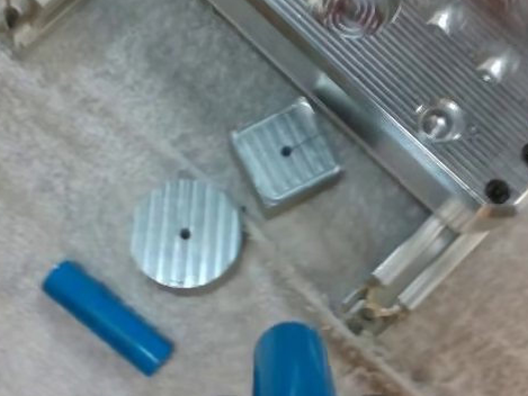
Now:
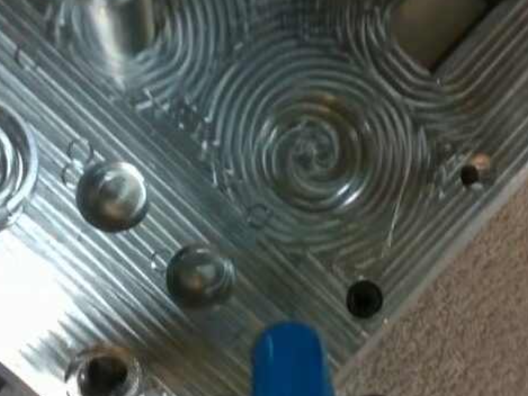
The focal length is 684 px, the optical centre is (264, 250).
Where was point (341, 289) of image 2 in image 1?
out of view
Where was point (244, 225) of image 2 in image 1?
[525, 34]
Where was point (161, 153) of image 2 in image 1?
out of view
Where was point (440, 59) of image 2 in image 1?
out of view
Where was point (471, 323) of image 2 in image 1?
out of view
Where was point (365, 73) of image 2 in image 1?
out of view
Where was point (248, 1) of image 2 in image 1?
out of view
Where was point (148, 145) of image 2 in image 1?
out of view
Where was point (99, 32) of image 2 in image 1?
out of view
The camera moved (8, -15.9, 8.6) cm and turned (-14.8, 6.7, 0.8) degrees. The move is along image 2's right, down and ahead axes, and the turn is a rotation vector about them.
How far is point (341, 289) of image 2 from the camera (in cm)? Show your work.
Same point in image 1: out of view, so can't triangulate
Estimated depth ≈ 18.8 cm
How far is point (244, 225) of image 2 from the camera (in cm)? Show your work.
Same point in image 1: (525, 34)
Lens distortion: small
With the camera's turn undone = (525, 34) rotated by (14.8, -6.7, -0.8) degrees = (458, -173)
Shift in y = -173 - 225 = -398 px
Pixels from centre = -173 - 250 = -423 px
Depth = (focal length · move down - pixels from centre · move ahead) / shift = (684 · (-15.9) - (-423) · 8.6) / (-398) = (-10875.6 - (-3637.8)) / (-398) = -7237.8 / (-398) = 18.2 cm
